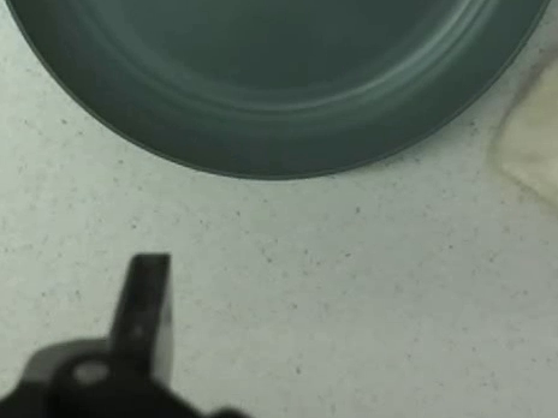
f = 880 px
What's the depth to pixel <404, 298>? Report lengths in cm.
50.1
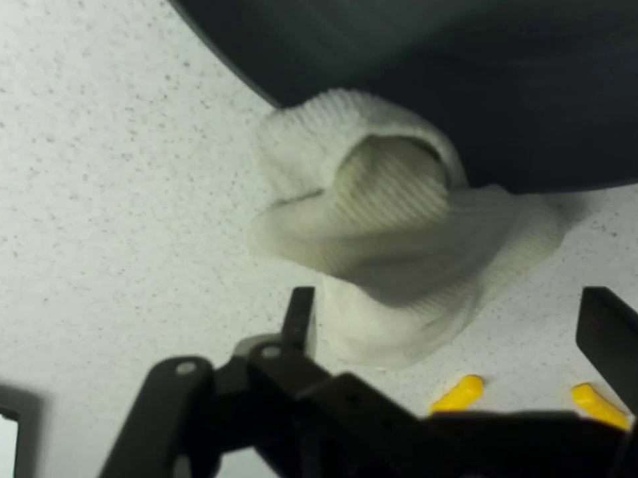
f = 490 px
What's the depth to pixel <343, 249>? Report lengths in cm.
14.1
